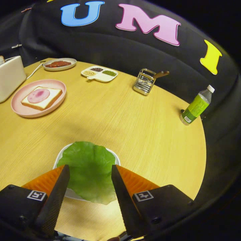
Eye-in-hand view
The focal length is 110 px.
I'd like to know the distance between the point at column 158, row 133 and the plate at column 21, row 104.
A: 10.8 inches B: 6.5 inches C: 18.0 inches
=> C
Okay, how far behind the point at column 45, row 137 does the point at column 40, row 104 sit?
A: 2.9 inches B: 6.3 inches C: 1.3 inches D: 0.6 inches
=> C
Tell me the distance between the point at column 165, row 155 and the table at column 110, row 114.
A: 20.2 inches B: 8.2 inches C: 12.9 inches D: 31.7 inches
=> B
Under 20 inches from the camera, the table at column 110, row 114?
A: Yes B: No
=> A
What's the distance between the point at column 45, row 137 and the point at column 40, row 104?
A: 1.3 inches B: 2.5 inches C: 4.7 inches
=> C
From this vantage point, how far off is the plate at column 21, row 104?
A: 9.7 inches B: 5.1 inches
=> A
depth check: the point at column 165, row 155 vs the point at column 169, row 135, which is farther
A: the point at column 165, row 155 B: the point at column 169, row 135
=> B
